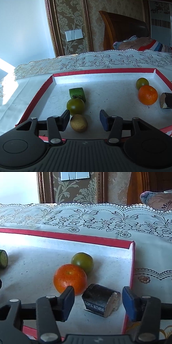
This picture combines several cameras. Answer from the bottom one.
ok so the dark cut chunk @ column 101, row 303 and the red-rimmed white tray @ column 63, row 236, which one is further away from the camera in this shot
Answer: the red-rimmed white tray
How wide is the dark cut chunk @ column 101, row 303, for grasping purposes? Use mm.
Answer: 32 mm
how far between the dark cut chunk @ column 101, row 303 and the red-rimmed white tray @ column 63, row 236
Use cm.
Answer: 16.7 cm
